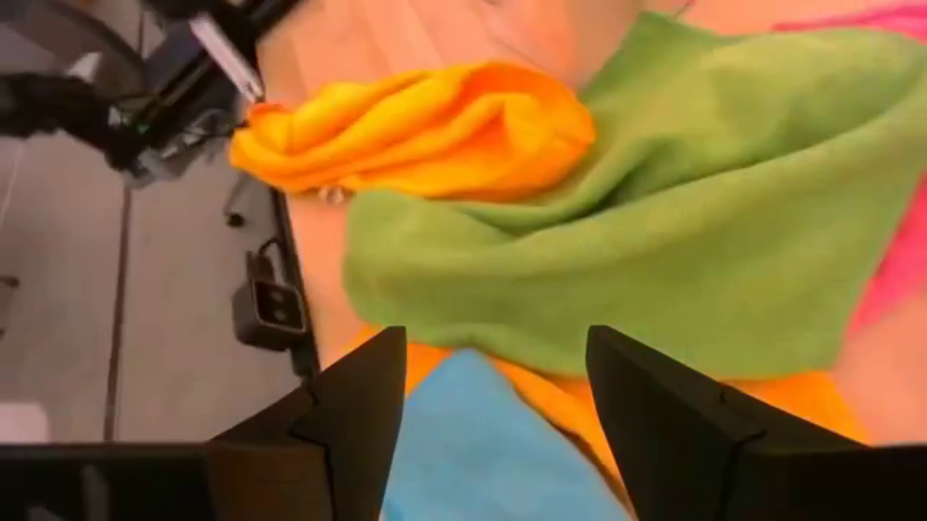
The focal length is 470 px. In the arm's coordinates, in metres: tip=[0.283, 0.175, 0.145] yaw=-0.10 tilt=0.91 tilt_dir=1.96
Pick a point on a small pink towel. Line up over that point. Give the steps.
Small pink towel: pixel (900, 277)
Spot straight below the gripper: (631, 404)
Gap right in the image ≈ 0.112 m
Gap up in the image ≈ 0.046 m
Image right, in the arm's axes = (cos(yaw), sin(yaw)) = (cos(-0.10), sin(-0.10)) = (0.995, -0.100)
Image up, in the arm's axes = (-sin(yaw), cos(yaw)) = (0.100, 0.995)
Move = gap right * image right + gap up * image up = 0.112 * (0.995, -0.100) + 0.046 * (0.100, 0.995) = (0.116, 0.035) m
Target = tip + move = (0.283, 0.175) + (0.116, 0.035) = (0.399, 0.210) m
Length of the move = sqrt(0.116^2 + 0.035^2) = 0.121 m
Lined up before the move (within 0.02 m)? 0.121 >= 0.02, so no
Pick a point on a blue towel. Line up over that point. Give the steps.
Blue towel: pixel (487, 468)
Spot straight below the gripper: (631, 404)
Gap right in the image ≈ -0.074 m
Gap up in the image ≈ -0.027 m
Image right, in the arm's axes = (cos(yaw), sin(yaw)) = (cos(-0.10), sin(-0.10)) = (0.995, -0.100)
Image up, in the arm's axes = (-sin(yaw), cos(yaw)) = (0.100, 0.995)
Move = gap right * image right + gap up * image up = -0.074 * (0.995, -0.100) + (-0.027) * (0.100, 0.995) = (-0.076, -0.019) m
Target = tip + move = (0.283, 0.175) + (-0.076, -0.019) = (0.207, 0.156) m
Length of the move = sqrt((-0.076)^2 + (-0.019)^2) = 0.078 m
Lined up before the move (within 0.02 m)? 0.078 >= 0.02, so no
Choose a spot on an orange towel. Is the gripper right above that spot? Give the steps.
Orange towel: pixel (474, 132)
Spot straight below the gripper: (631, 404)
Gap right in the image ≈ -0.084 m
Gap up in the image ≈ 0.193 m
Image right, in the arm's axes = (cos(yaw), sin(yaw)) = (cos(-0.10), sin(-0.10)) = (0.995, -0.100)
Image up, in the arm's axes = (-sin(yaw), cos(yaw)) = (0.100, 0.995)
Move = gap right * image right + gap up * image up = -0.084 * (0.995, -0.100) + 0.193 * (0.100, 0.995) = (-0.064, 0.200) m
Target = tip + move = (0.283, 0.175) + (-0.064, 0.200) = (0.219, 0.375) m
Length of the move = sqrt((-0.064)^2 + 0.200^2) = 0.210 m
Lined up (within 0.02 m)? 0.210 >= 0.02, so no
